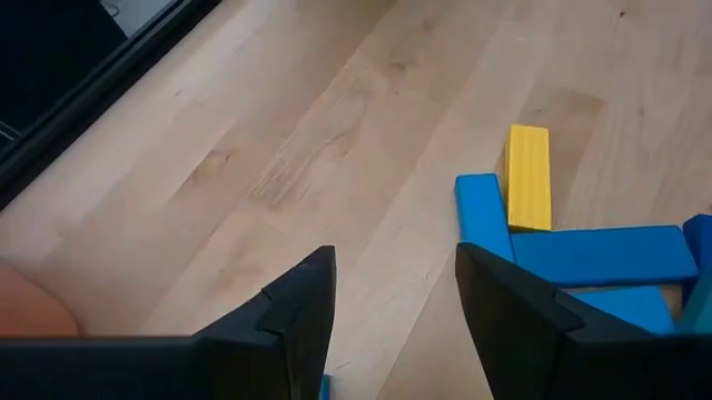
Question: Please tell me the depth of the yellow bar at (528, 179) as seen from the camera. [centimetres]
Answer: 21.7

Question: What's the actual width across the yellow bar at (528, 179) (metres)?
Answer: 0.026

